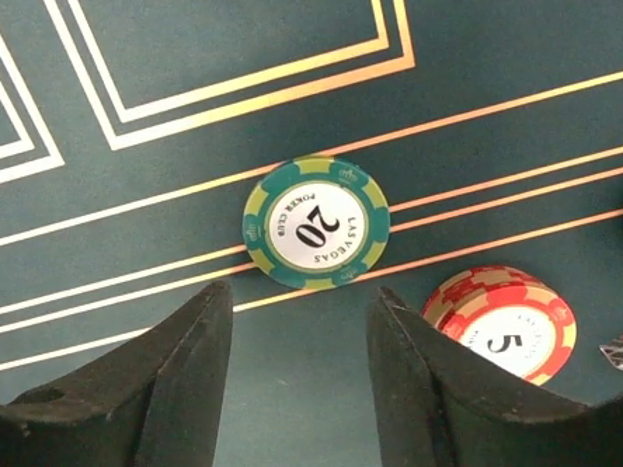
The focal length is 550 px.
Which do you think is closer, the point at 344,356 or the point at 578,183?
the point at 578,183

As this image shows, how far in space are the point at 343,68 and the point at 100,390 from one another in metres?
0.091

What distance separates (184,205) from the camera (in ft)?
0.484

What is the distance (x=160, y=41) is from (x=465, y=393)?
0.333 feet

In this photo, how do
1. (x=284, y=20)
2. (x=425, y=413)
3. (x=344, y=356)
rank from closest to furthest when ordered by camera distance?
1. (x=425, y=413)
2. (x=284, y=20)
3. (x=344, y=356)

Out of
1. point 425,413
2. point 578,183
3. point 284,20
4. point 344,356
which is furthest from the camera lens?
point 344,356

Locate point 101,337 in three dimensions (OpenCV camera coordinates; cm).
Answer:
(-6.3, 3.1, 16.6)

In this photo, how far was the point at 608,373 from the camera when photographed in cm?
18.4

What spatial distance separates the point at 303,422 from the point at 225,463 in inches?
1.31

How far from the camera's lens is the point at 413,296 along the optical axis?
165mm

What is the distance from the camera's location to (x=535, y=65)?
0.135 meters

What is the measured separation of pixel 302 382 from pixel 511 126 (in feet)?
0.328

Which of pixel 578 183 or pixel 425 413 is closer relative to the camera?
pixel 425 413

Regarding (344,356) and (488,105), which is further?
(344,356)

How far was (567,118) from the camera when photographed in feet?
0.464

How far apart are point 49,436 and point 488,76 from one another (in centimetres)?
12.4

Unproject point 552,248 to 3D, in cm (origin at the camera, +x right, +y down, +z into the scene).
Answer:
(7.0, 0.4, 16.0)

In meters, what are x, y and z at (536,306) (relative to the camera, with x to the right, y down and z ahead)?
(0.061, 0.020, 0.149)

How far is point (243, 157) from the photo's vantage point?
14.2cm

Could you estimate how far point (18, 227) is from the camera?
0.485ft

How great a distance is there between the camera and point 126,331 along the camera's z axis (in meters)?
0.166

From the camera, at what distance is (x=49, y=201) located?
14.5 centimetres

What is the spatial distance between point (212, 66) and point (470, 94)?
0.064m
